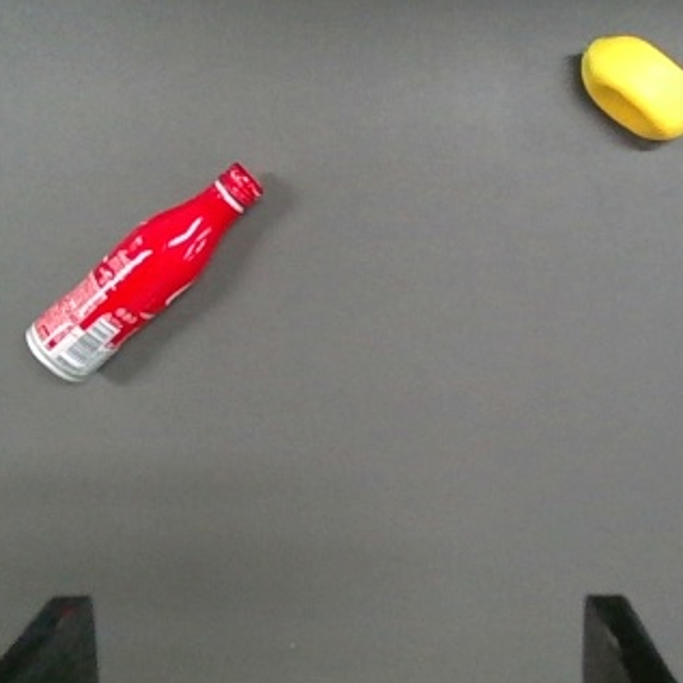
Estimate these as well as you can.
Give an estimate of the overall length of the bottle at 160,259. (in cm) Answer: 18.4 centimeters
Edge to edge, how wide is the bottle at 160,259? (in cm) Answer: 5.0 centimeters
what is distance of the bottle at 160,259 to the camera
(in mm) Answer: 540 millimeters
